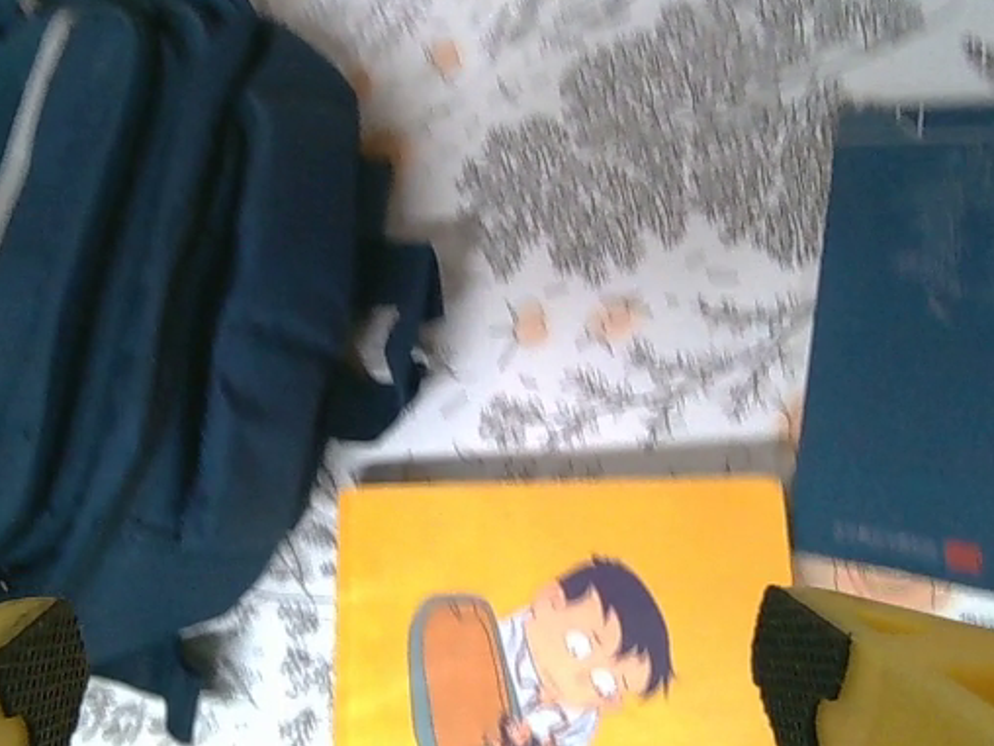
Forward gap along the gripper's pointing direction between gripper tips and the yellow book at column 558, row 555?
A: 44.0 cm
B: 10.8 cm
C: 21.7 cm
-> B
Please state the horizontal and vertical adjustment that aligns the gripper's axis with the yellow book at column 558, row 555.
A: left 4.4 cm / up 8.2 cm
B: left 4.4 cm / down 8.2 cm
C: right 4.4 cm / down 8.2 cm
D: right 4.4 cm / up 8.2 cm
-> C
